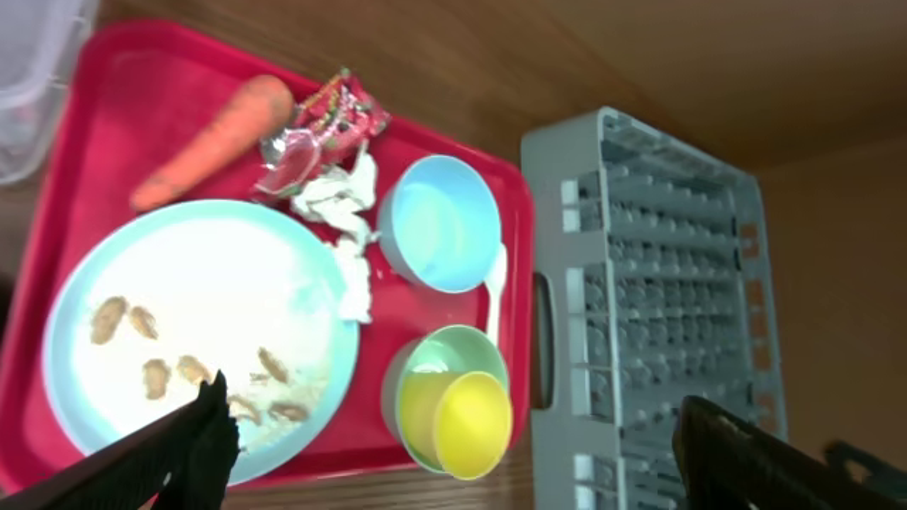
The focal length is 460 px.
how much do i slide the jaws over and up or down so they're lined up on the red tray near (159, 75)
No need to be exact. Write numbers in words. left by twenty centimetres; up by five centimetres
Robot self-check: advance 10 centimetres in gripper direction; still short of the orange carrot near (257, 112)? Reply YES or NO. YES
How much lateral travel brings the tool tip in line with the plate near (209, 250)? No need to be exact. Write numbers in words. left by sixteen centimetres
